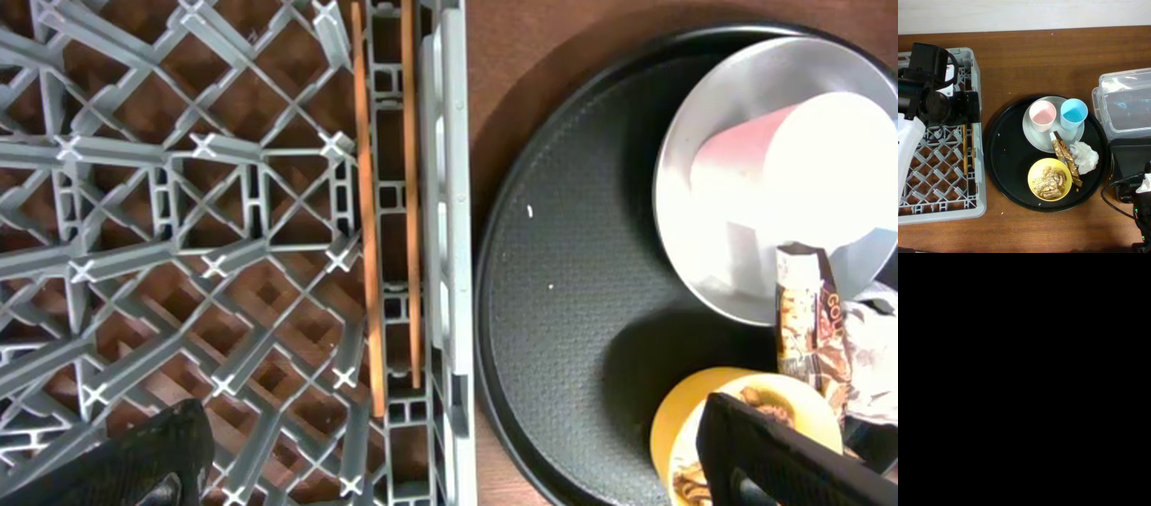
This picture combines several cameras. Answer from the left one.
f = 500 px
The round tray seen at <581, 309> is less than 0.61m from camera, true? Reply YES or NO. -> YES
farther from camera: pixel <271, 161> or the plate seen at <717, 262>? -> plate seen at <717, 262>
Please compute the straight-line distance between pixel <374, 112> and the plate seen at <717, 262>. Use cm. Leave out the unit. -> 25.0
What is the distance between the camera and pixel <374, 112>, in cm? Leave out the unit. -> 28.7
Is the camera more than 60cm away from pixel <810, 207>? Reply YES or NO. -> NO
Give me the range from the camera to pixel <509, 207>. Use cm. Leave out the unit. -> 31.4
